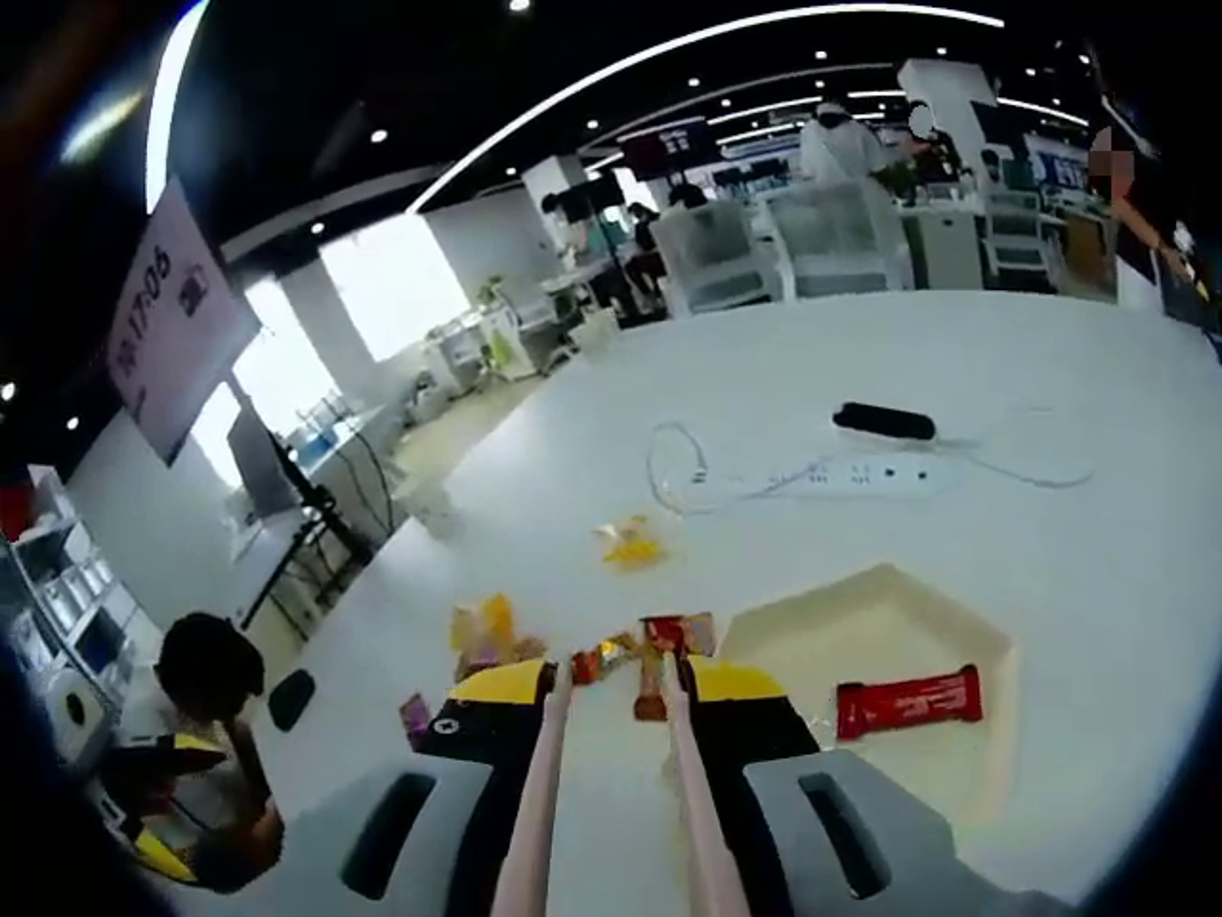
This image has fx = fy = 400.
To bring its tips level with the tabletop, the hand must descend 0.152 meters.
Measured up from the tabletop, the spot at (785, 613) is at 0.024 meters.
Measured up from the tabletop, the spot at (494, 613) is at 0.016 meters.
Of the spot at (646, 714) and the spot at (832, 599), the spot at (832, 599) is higher.
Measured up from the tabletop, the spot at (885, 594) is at 0.018 meters.
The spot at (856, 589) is 0.024 meters above the tabletop.
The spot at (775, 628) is 0.018 meters above the tabletop.
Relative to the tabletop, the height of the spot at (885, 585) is 0.023 meters.
